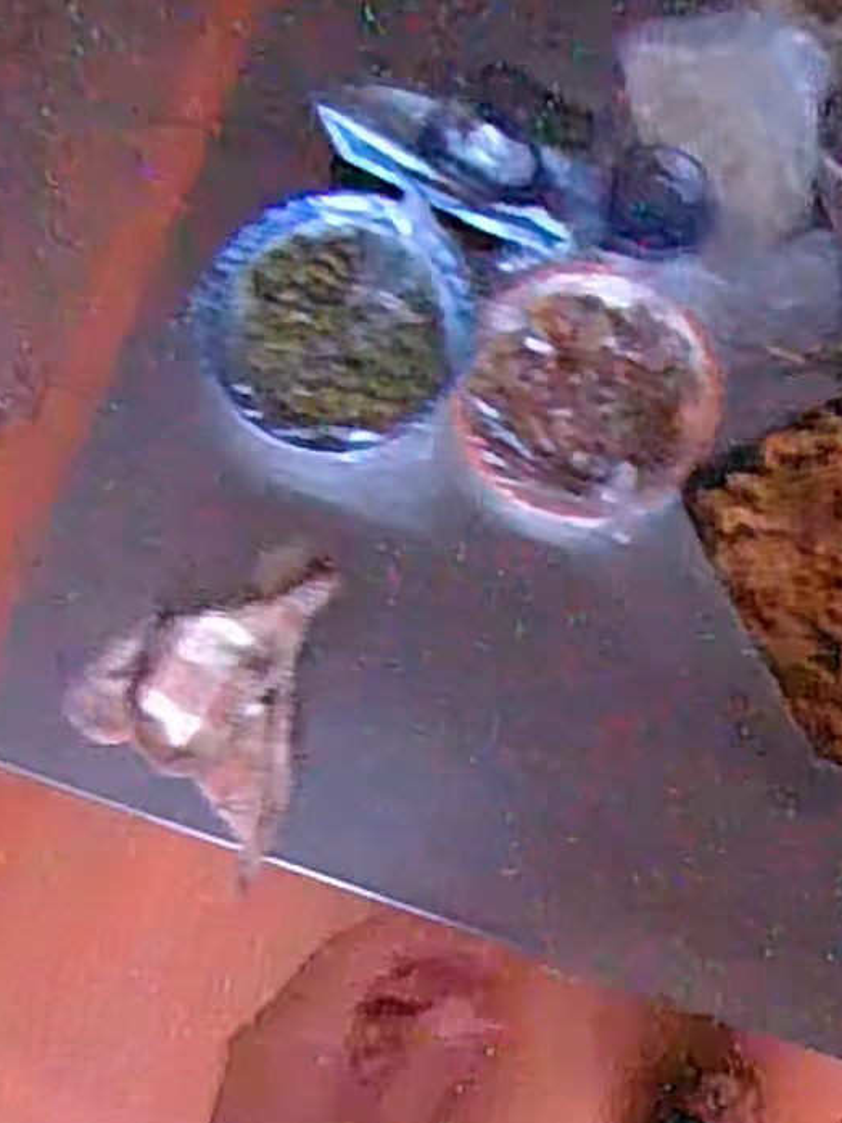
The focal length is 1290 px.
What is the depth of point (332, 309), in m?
0.94
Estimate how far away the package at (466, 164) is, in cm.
98.3
